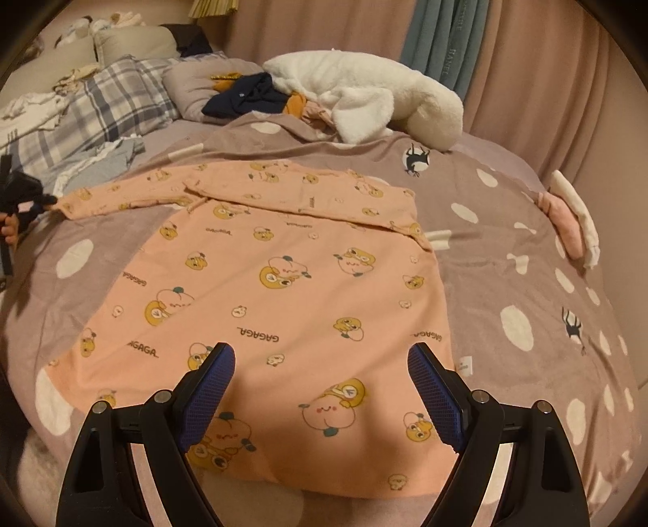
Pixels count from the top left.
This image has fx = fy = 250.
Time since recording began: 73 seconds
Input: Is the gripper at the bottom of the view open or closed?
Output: The gripper is open, with a wide gap between its two jaws.
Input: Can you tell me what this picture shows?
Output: A peach garment with a cartoon print is spread out on a bed with a spotted cover, with pillows and other clothes piled behind it and an open black gripper in front.
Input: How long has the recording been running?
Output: It has been running for 73 seconds.
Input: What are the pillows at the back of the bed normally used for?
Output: They are normally used to support the head while resting or sleeping.
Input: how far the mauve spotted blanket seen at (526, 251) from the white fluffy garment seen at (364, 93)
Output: About 48.4 cm
